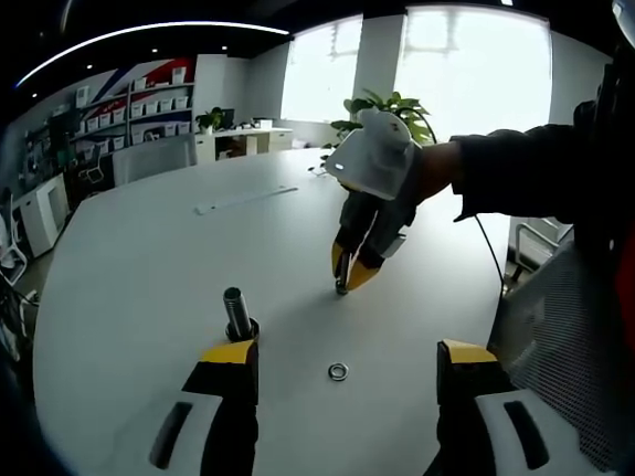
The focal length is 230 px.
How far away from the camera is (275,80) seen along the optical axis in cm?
389.2

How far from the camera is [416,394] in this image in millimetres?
171

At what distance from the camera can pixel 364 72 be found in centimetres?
243.6

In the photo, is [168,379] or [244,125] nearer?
[168,379]

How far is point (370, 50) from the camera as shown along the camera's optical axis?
7.400 ft

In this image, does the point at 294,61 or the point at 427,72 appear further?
the point at 294,61

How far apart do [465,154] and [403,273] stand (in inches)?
8.12

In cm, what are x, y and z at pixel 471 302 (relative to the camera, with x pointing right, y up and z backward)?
(22.8, -9.7, -28.6)

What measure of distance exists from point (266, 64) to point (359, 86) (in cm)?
279.4

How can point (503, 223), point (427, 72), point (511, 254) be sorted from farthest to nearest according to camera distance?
point (427, 72) → point (511, 254) → point (503, 223)

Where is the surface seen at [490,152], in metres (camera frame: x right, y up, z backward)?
(0.191, 0.099, -0.197)

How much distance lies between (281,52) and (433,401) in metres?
5.26

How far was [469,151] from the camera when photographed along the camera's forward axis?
20.7 cm

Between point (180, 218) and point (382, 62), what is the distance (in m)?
2.97

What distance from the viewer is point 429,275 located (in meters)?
0.34

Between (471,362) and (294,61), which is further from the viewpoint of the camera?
(294,61)

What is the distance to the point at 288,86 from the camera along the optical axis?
3.73 metres

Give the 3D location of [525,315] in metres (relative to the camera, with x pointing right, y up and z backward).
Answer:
(0.277, -0.105, -0.209)

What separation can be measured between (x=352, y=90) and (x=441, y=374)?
3.31 m

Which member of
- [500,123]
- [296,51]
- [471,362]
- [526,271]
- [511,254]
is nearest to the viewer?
[471,362]

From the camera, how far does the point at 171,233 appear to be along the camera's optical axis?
408 millimetres

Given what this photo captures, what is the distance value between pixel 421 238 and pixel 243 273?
0.35 meters

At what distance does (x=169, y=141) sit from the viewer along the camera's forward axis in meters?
0.88
